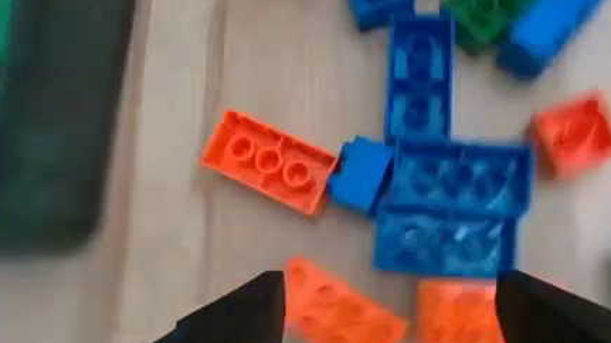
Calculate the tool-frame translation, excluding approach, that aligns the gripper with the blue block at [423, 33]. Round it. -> right by 2 cm, up by 6 cm
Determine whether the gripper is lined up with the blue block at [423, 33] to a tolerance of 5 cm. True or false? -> false
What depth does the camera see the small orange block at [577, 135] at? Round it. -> 21 cm
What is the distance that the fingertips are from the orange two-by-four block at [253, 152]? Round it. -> 14 cm
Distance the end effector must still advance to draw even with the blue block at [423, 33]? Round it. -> 15 cm
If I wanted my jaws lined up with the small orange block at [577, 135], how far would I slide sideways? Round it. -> right by 9 cm
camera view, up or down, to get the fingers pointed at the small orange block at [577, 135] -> up
